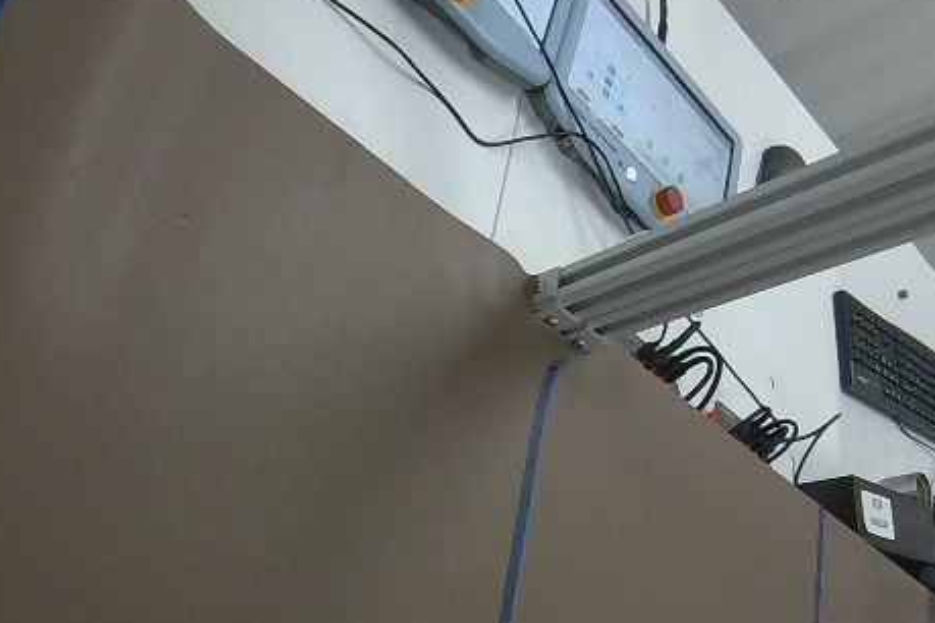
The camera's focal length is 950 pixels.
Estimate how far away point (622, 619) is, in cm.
67.7
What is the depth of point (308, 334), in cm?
53.0
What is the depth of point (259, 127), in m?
0.53
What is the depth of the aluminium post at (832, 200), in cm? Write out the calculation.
Physical size ≈ 6.1 cm
Endpoints: (817, 162), (855, 259)
Size in pixels = √((855 − 817)² + (259 − 162)²) = 104 px
Depth = focal length × physical size ÷ size in pixels = 950 × 6.1 ÷ 104 = 55.7 cm
